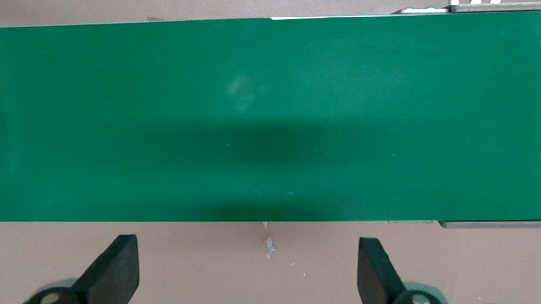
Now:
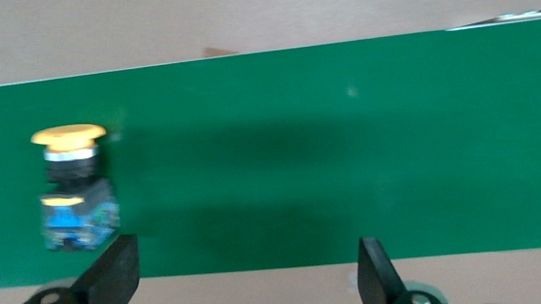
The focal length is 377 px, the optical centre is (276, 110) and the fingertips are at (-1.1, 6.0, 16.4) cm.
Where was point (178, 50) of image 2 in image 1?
[122, 16]
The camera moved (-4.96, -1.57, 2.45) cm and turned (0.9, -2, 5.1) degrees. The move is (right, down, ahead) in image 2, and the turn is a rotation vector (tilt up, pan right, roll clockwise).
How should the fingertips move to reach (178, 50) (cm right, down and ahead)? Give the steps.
Match in image 1: (122, 16)
Lens distortion: small
Corrected for the turn = (122, 16) rotated by (-0.9, 2, -5.1) degrees = (130, 37)
Shift in x = 130 - 178 = -48 px
Pixels from centre = 130 - 276 = -146 px
Depth = (focal length * move right - pixels from centre * move ahead) / shift = (377 * (-4.96) - (-146) * 2.45) / (-48) = (-1869.92 - (-357.7)) / (-48) = -1512.22 / (-48) = 31.5 cm
Right of the camera = (x - centre x) * depth / focal length = (178 - 276) * 31.5 / 377 = -8.2 cm
Down from the camera = (y - centre y) * depth / focal length = (50 - 110) * 31.5 / 377 = -5.0 cm
From the fingertips = (right, down, depth) - fingertips = (-8.2, -5.0, 31.5) - (-1.1, 6.0, 16.4) = (-7.1, -11.0, 15.1) cm
Would closing now pinch that exact spot? no
